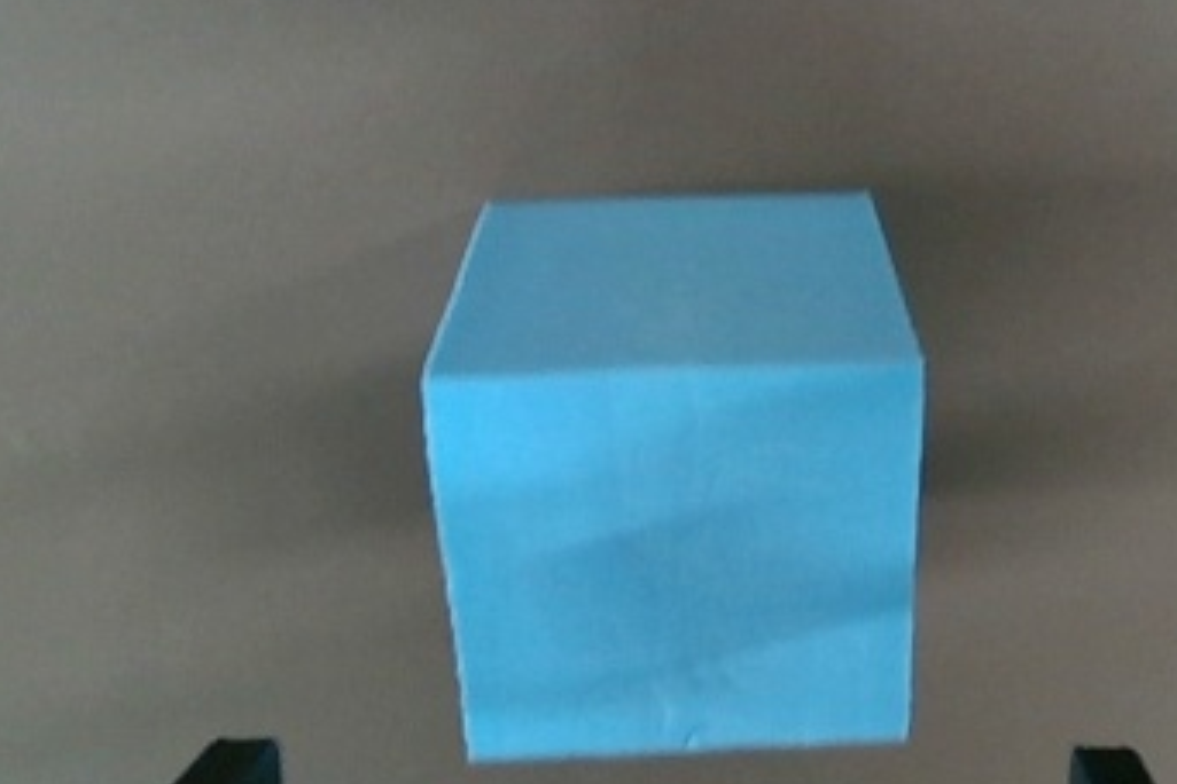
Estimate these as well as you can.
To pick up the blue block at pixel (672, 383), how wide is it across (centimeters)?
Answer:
About 6.1 centimeters, judging by the image.
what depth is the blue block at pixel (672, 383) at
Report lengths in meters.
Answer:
0.163 meters from the camera.
